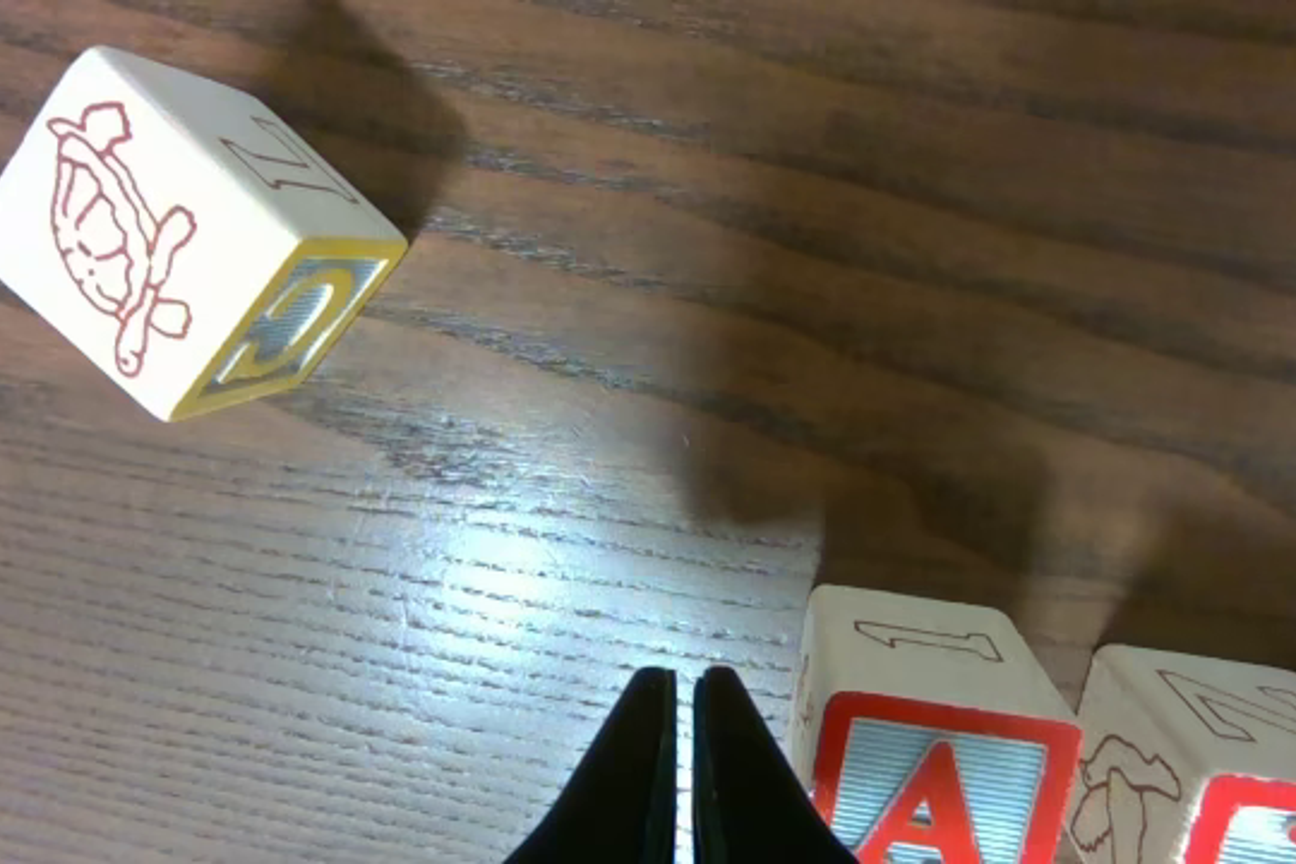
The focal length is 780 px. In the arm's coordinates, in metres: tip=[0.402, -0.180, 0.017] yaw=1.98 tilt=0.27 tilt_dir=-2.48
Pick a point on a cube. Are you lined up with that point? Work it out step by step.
Cube: pixel (1239, 771)
Going straight down, the gripper lands at: (681, 618)
Error right in the picture ≈ 0.064 m
Error up in the picture ≈ -0.001 m
Picture right, in the arm's axes = (cos(yaw), sin(yaw)) = (cos(1.98), sin(1.98)) = (-0.398, 0.917)
Picture up, in the arm's axes = (-sin(yaw), cos(yaw)) = (-0.917, -0.398)
Move = error right · picture right + error up · picture up = 0.064 · (-0.398, 0.917) + (-0.001) · (-0.917, -0.398) = (-0.025, 0.059) m
Target = tip + move = (0.402, -0.180) + (-0.025, 0.059) = (0.377, -0.121) m
Distance to move = √((-0.025)² + 0.059²) = 0.064 m
Lined up (within 0.02 m)? 0.064 ≥ 0.02, so no
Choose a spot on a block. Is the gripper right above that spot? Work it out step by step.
Block: pixel (174, 229)
Going straight down, the gripper lands at: (681, 618)
Error right in the picture ≈ -0.054 m
Error up in the picture ≈ 0.056 m
Picture right, in the arm's axes = (cos(yaw), sin(yaw)) = (cos(1.98), sin(1.98)) = (-0.398, 0.917)
Picture up, in the arm's axes = (-sin(yaw), cos(yaw)) = (-0.917, -0.398)
Move = error right · picture right + error up · picture up = -0.054 · (-0.398, 0.917) + 0.056 · (-0.917, -0.398) = (-0.030, -0.072) m
Target = tip + move = (0.402, -0.180) + (-0.030, -0.072) = (0.372, -0.252) m
Distance to move = √((-0.030)² + (-0.072)²) = 0.078 m
Lined up (within 0.02 m)? 0.078 ≥ 0.02, so no
